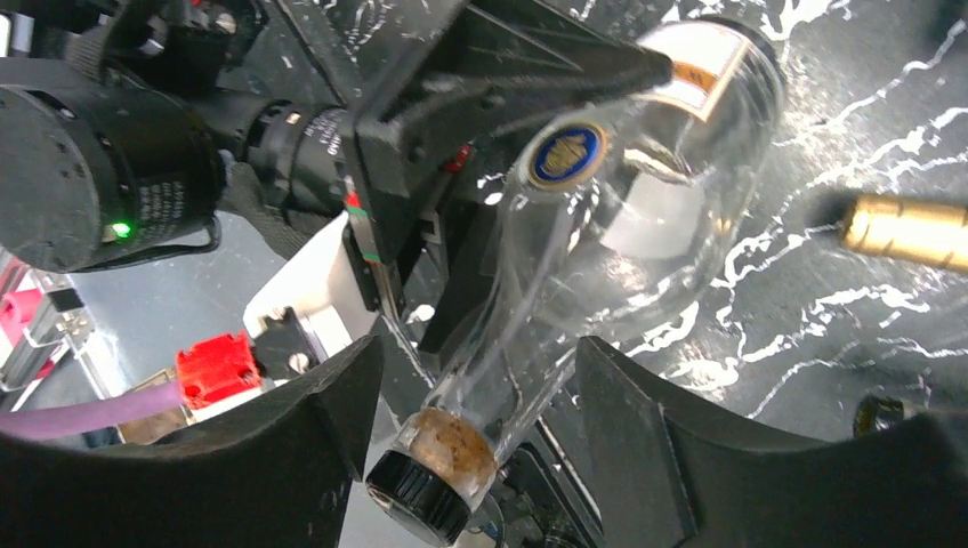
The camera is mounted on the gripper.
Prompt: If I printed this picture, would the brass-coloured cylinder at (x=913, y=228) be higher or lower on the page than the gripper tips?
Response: higher

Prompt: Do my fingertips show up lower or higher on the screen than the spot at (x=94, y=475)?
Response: higher

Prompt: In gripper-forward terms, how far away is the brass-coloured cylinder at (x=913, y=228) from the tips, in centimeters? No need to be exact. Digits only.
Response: 7

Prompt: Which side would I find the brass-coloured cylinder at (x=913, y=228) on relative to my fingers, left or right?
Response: right

